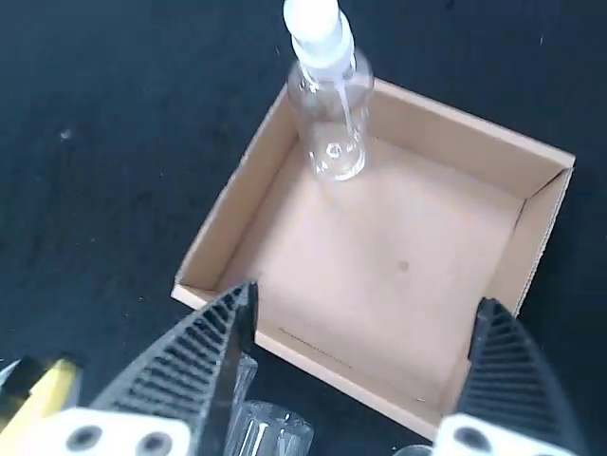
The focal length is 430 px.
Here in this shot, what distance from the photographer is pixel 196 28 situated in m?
0.322

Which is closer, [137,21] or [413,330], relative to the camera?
[413,330]

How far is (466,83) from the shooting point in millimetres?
275

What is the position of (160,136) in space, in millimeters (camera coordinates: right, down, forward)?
(-98, -62, 309)

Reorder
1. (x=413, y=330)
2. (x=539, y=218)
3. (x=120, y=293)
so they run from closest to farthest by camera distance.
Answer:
(x=539, y=218)
(x=413, y=330)
(x=120, y=293)

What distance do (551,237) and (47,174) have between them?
0.339m

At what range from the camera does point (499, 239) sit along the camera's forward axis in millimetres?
251

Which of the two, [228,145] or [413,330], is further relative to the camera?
[228,145]

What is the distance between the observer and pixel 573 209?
0.825 feet

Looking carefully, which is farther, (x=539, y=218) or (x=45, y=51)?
(x=45, y=51)

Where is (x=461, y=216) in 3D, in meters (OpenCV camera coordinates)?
(0.097, -0.004, 0.257)

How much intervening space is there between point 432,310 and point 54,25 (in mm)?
354

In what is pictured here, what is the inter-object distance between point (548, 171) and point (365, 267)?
109 millimetres

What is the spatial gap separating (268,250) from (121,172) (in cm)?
12.4

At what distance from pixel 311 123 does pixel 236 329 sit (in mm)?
128

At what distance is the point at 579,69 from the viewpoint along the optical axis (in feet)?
0.871

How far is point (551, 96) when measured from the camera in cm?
26.5

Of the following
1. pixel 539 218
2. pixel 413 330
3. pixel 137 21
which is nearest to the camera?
pixel 539 218

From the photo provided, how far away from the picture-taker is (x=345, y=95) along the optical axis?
0.639 ft

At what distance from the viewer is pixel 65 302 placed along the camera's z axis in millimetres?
293

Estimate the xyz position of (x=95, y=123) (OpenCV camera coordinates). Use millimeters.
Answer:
(-150, -74, 320)

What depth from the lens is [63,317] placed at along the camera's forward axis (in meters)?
0.291

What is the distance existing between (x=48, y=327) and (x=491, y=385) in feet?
0.961
